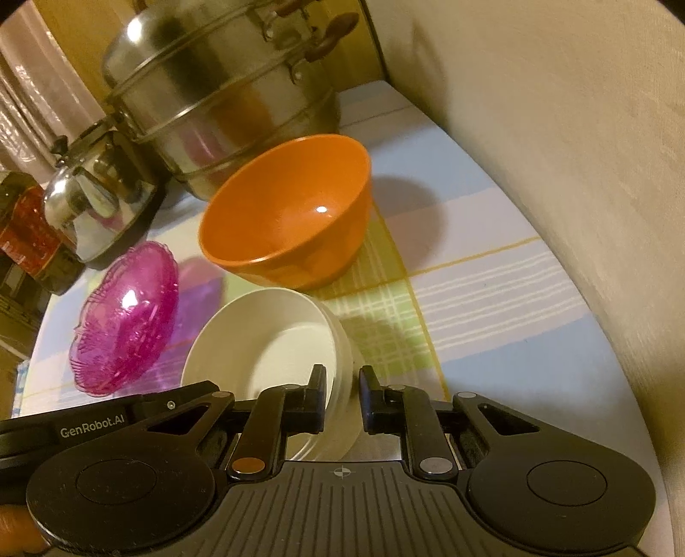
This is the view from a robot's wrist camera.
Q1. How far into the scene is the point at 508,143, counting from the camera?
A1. Approximately 23.1 cm

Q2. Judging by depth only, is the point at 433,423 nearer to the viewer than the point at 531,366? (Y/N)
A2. Y

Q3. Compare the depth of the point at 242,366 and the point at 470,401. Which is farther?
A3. The point at 242,366

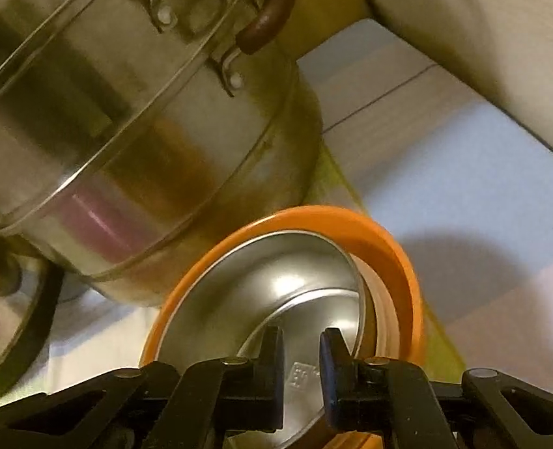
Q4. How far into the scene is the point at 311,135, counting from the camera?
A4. Approximately 35.7 cm

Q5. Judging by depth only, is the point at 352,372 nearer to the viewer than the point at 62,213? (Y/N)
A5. Y

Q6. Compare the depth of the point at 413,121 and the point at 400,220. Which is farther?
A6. The point at 413,121

